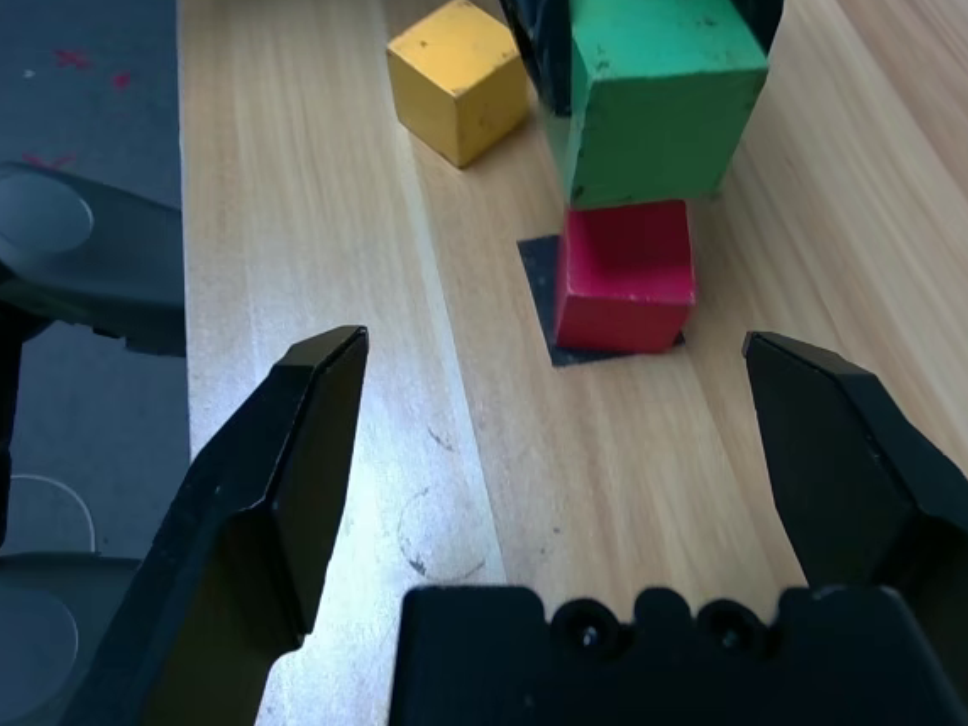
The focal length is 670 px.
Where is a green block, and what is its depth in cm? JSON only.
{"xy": [669, 61], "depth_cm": 15.3}
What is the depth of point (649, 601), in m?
0.063
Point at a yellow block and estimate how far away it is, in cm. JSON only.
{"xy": [459, 82], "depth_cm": 24.9}
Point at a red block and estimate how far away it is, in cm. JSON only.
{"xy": [628, 286], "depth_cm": 21.3}
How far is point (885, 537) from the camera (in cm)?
8.2
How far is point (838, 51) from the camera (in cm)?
31.9
